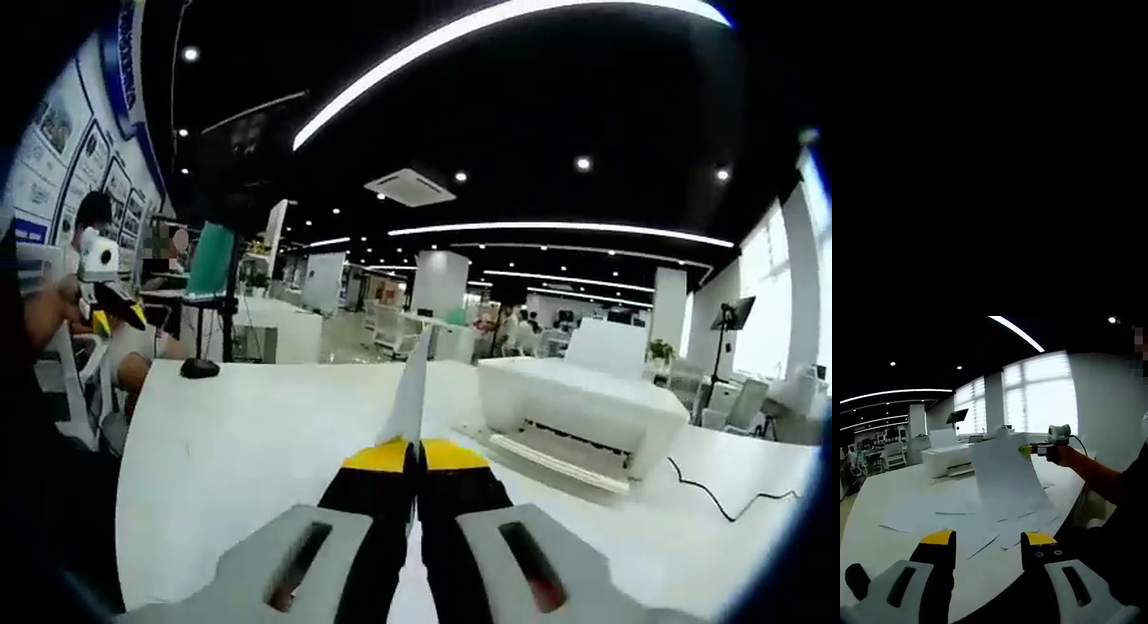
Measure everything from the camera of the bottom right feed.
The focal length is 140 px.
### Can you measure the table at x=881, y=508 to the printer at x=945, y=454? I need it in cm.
The table at x=881, y=508 and the printer at x=945, y=454 sit about 41.7 centimeters from each other.

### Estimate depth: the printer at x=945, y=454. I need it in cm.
From the viewpoint of this photo, the printer at x=945, y=454 is 66.5 centimeters away.

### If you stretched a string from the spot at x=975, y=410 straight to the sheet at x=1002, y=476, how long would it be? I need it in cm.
Going straight from the spot at x=975, y=410 to the sheet at x=1002, y=476 covers 387.4 centimeters.

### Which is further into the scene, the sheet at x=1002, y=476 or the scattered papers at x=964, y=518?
Ranking the sheet at x=1002, y=476 and the scattered papers at x=964, y=518 by depth, the farther comes out as the sheet.

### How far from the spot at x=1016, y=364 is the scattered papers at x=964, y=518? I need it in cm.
Straight-line distance, the scattered papers at x=964, y=518 to the spot at x=1016, y=364: 347.3 centimeters.

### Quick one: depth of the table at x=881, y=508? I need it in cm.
The image puts the table at x=881, y=508 at a depth of 36.8 centimeters.

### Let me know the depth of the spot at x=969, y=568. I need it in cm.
Seen from the camera, the spot at x=969, y=568 lies at a depth of 20.1 centimeters.

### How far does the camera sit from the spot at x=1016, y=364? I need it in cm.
The camera sees the spot at x=1016, y=364 at a depth of 248.6 centimeters.

